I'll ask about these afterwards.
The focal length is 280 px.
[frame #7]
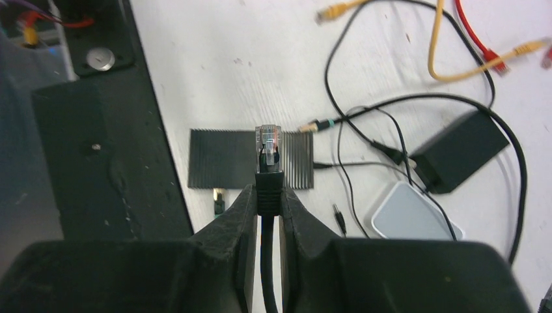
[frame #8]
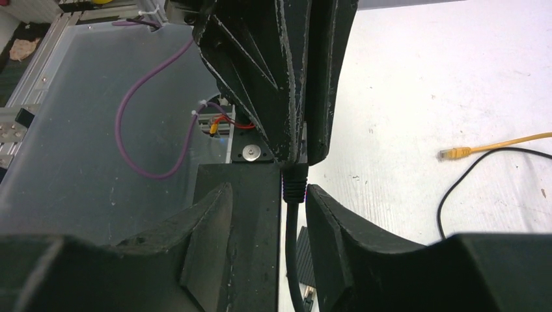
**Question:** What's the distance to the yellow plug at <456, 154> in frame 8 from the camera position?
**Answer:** About 39.5 cm from the camera.

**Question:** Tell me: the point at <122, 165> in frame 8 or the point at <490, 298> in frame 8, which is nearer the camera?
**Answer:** Pretty sure it's the point at <490, 298> in frame 8.

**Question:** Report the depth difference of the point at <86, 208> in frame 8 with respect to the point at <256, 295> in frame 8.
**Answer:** 9.5 cm more distance.

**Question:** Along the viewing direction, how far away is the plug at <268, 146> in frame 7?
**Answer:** Maybe 12.6 cm.

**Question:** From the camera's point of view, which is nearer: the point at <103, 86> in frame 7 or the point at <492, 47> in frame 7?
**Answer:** The point at <103, 86> in frame 7.

